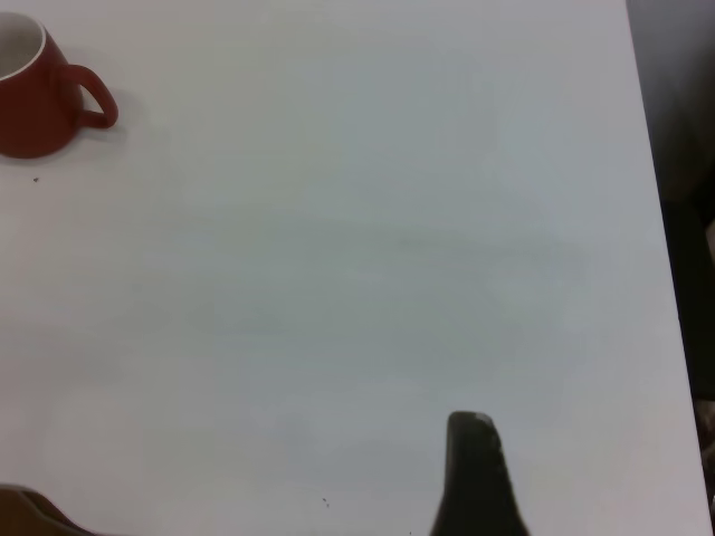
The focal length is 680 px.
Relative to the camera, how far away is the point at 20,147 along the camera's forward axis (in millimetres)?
561

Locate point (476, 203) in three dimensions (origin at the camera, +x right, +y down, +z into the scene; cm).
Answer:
(10.4, -5.8, 56.4)

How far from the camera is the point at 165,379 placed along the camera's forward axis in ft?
1.60

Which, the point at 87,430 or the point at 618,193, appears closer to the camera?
the point at 87,430

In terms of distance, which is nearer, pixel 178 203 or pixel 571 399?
pixel 571 399

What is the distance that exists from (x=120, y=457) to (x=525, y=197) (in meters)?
0.37

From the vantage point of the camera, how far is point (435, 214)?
55.8cm

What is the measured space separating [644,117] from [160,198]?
42.7 centimetres

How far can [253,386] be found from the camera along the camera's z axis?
0.49 meters

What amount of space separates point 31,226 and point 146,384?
0.17m

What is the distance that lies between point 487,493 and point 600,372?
43.1 centimetres

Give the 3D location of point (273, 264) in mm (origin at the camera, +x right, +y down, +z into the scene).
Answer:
(-62, -8, 534)

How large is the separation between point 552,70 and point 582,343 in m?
0.27

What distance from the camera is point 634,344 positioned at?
505 mm

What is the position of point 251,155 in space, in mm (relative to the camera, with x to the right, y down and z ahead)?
(-86, -102, 585)

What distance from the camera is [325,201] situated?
563mm

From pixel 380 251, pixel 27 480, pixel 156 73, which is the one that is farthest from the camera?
pixel 156 73

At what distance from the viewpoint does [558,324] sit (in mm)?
512

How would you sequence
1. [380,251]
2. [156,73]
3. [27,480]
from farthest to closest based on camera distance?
[156,73] → [380,251] → [27,480]

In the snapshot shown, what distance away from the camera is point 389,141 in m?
0.59

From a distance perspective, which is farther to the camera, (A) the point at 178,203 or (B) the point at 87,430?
(A) the point at 178,203

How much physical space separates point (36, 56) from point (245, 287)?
23.0 cm

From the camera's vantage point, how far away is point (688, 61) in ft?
3.03
